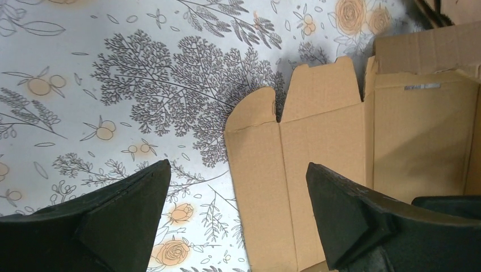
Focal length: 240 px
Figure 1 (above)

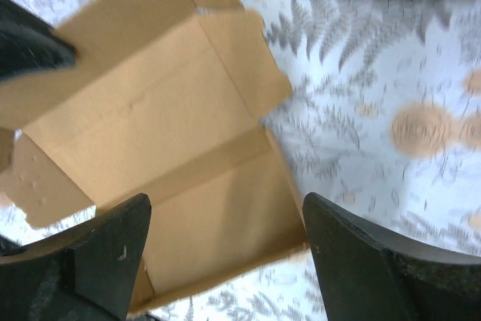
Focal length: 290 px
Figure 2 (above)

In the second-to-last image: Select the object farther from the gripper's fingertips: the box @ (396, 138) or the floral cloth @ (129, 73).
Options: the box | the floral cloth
the box
